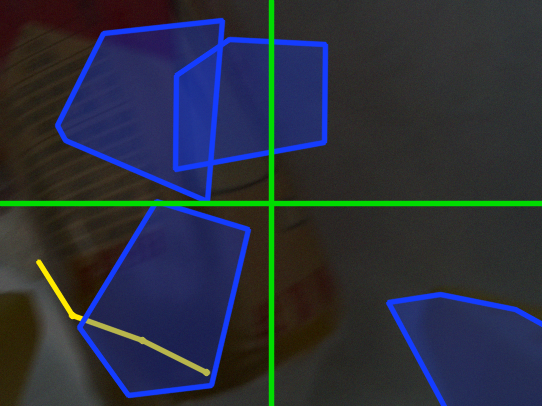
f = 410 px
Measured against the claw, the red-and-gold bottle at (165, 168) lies left.
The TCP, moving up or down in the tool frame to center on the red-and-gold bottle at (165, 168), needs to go 3.7 cm up.
